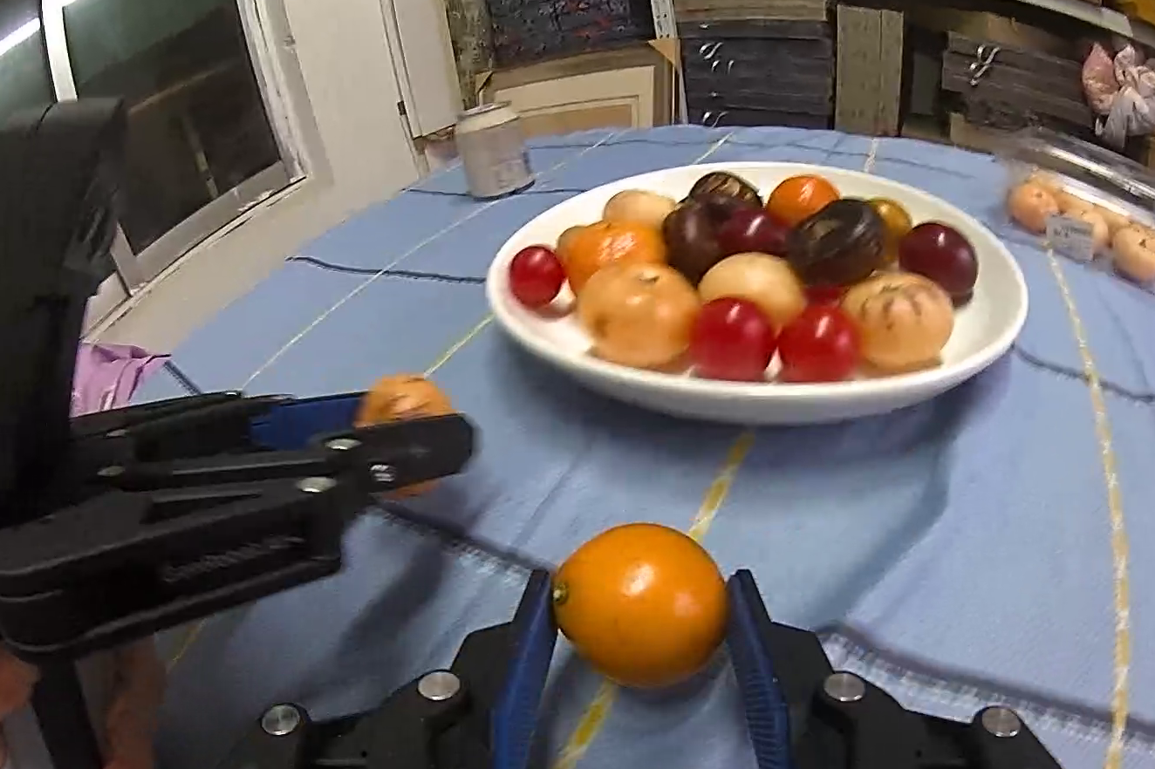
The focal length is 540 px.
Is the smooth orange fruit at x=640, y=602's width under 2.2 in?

yes

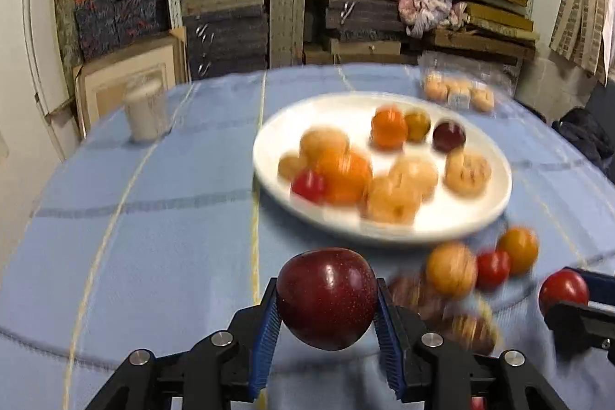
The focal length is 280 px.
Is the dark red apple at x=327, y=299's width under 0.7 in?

no

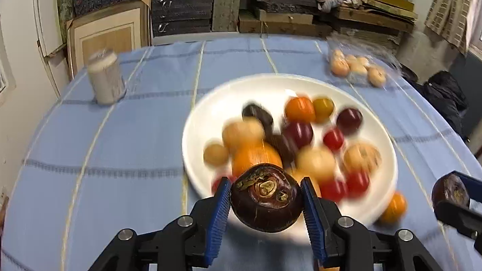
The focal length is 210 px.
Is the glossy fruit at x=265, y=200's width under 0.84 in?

no

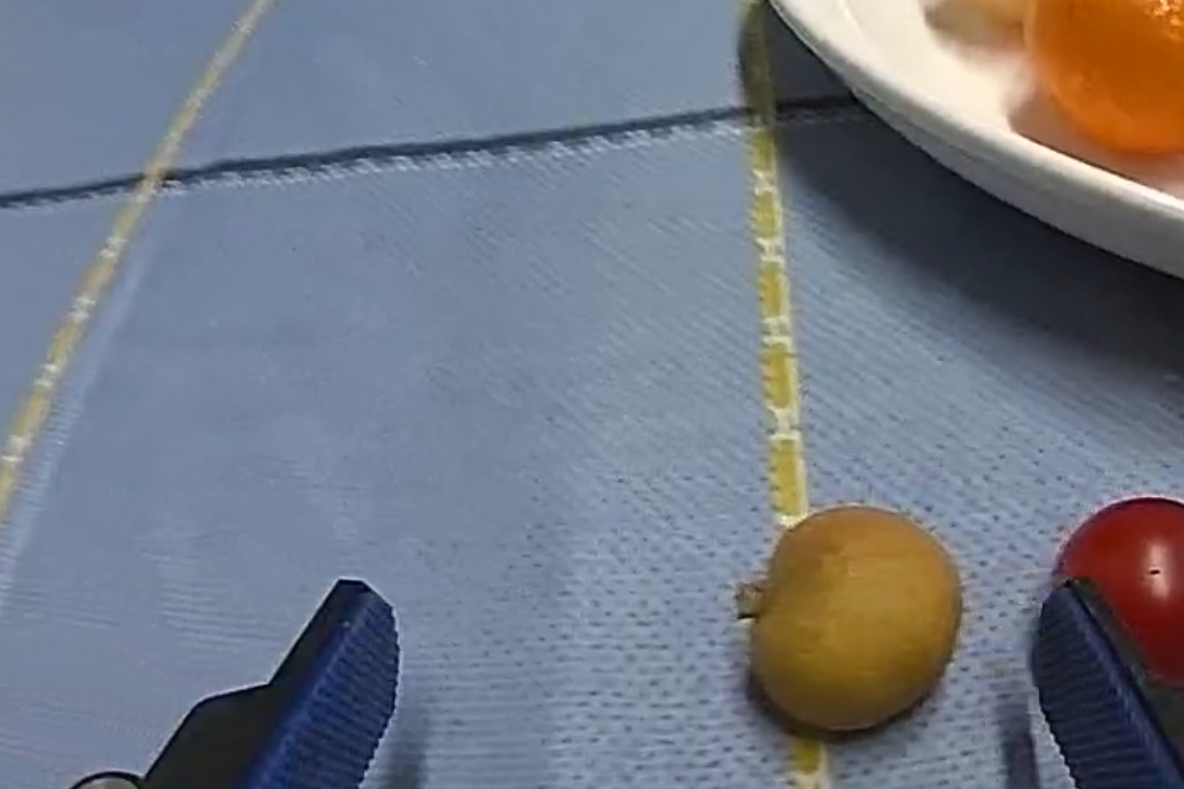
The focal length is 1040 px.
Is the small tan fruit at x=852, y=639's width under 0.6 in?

no

